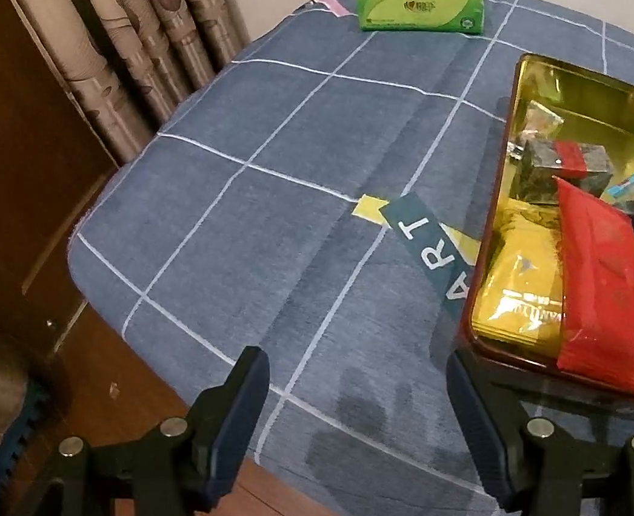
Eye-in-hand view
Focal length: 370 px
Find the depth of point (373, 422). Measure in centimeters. approximately 17.5 centimeters
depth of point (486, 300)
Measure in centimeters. approximately 16.1 centimeters
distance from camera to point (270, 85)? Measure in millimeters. approximately 334 millimeters
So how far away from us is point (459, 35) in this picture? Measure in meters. approximately 0.326 meters
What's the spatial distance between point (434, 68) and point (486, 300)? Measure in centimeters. approximately 24.3 centimeters
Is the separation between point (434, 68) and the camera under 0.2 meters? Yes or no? no
